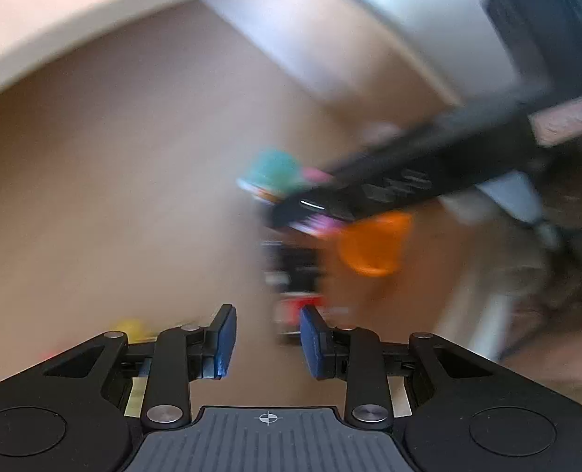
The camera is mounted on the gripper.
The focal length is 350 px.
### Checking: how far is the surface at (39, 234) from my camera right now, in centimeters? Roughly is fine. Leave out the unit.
16

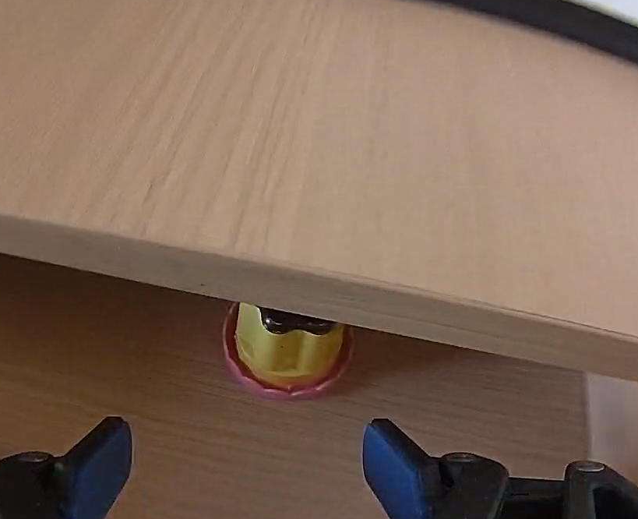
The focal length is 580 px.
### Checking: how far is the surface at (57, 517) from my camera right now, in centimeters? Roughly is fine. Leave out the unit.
7

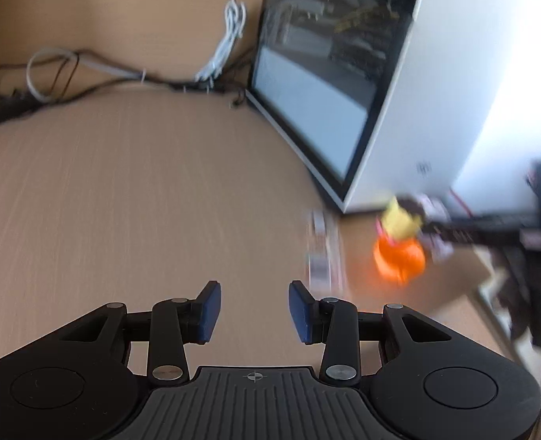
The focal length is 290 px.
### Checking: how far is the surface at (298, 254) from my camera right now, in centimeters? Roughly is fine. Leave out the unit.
31

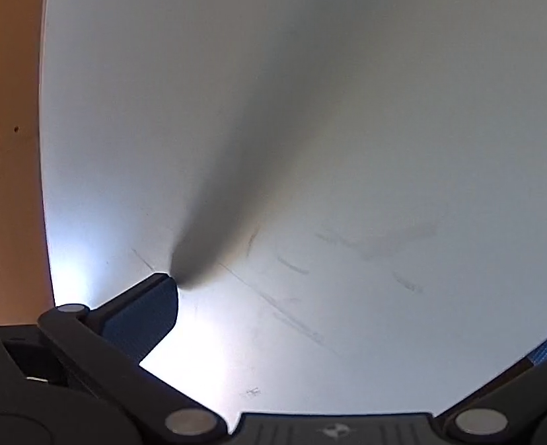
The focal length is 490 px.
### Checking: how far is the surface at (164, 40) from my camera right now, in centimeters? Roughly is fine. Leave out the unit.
10

